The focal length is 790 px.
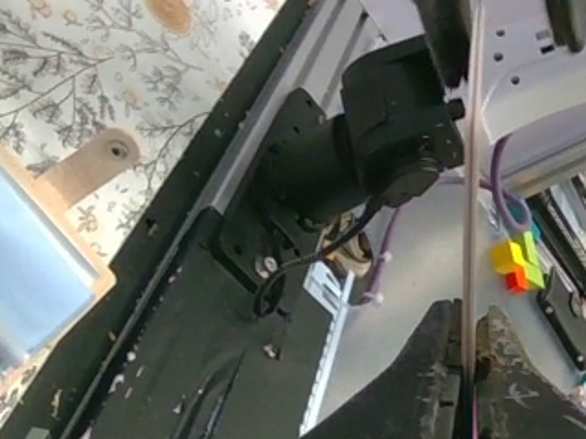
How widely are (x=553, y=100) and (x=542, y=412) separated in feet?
1.327

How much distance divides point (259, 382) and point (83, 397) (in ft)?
0.363

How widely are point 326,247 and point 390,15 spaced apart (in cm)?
36.1

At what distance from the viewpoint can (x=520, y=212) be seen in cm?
90.3

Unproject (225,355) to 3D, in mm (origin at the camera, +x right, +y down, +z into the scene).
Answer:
(-36, 78, 471)

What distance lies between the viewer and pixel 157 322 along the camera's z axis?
44.5 cm

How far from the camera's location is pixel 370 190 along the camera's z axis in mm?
517

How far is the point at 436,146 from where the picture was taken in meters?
0.477

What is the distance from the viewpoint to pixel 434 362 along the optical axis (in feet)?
0.354

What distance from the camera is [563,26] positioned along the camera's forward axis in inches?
4.84

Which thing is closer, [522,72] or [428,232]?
[522,72]

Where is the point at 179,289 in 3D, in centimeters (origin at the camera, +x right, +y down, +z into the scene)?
(-6.0, 3.9, 46.6)

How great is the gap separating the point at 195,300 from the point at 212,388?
5.1 centimetres

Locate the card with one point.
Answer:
(474, 138)

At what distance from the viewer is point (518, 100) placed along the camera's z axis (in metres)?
0.457

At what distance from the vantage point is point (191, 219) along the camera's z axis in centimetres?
50.6

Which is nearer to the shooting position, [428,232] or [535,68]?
[535,68]
